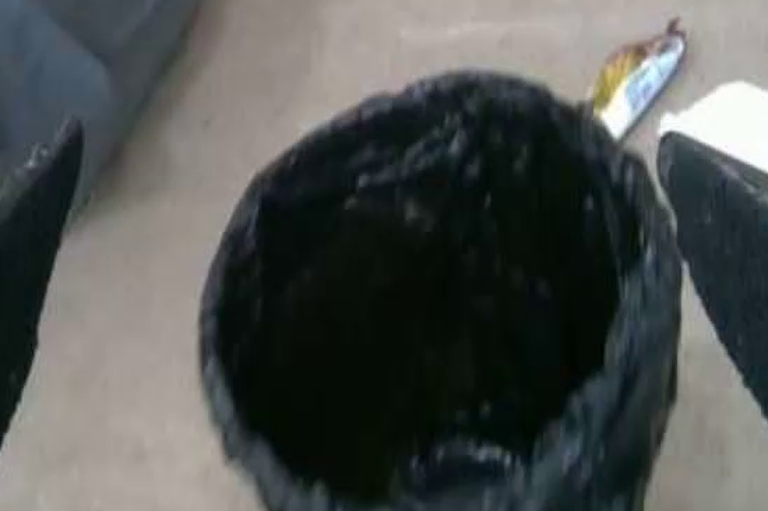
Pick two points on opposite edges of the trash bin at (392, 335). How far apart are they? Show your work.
True size ≈ 23.5 cm
Edges: (201, 335), (677, 335)
Size in the image = 677 − 201 = 476 px
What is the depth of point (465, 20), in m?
1.005
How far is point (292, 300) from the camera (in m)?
0.461
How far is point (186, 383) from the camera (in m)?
0.717
